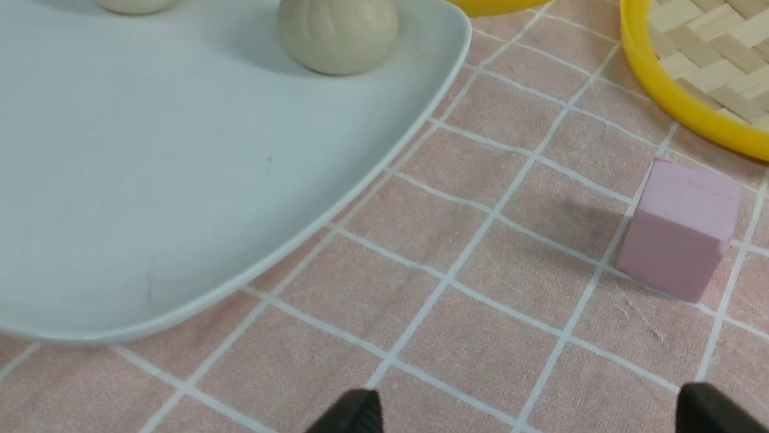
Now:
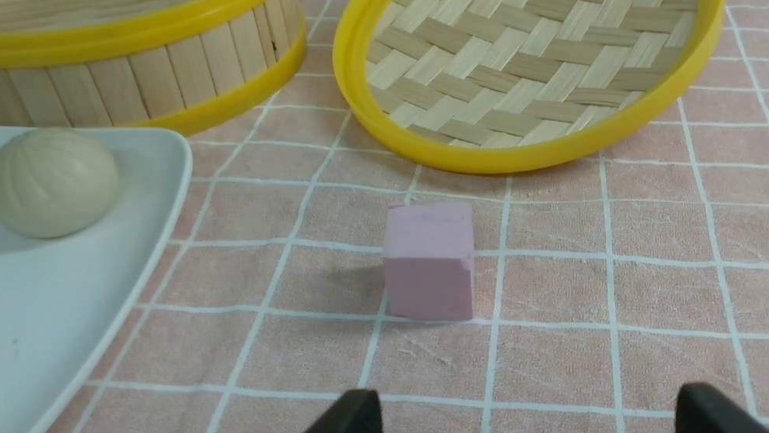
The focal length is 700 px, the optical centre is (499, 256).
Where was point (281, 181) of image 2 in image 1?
[537, 92]
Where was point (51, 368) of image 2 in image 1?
[295, 196]
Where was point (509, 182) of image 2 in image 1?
[768, 173]
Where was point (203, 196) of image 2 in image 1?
[462, 82]
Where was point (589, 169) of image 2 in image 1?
out of view
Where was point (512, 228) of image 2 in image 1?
[763, 225]
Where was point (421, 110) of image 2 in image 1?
[694, 66]
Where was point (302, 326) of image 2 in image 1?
[526, 244]
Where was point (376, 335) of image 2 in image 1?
[594, 282]
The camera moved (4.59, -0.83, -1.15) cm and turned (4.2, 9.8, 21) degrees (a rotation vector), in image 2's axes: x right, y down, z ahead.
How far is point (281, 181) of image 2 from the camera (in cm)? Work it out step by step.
In image 1: (537, 92)
Lens distortion: small
With the camera's turn undone = (537, 92) rotated by (-4.2, -9.8, -21) degrees = (368, 162)
Parallax in x = 368 - 281 = 87 px
Pixels from centre = 368 - 499 = -131 px
Depth = (focal length * move right - pixels from centre * move ahead) / parallax = (700 * 4.59 - (-131) * (-1.15)) / 87 = (3213 - 150.65) / 87 = 3062.35 / 87 = 35.2 cm
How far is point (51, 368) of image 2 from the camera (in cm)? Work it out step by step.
In image 1: (295, 196)
Lens distortion: small
With the camera's turn undone = (295, 196) rotated by (-4.2, -9.8, -21) degrees = (160, 349)
Parallax in x = 160 - 51 = 109 px
Pixels from centre = 160 - 499 = -339 px
Depth = (focal length * move right - pixels from centre * move ahead) / parallax = (700 * 4.59 - (-339) * (-1.15)) / 109 = (3213 - 389.85) / 109 = 2823.15 / 109 = 25.9 cm
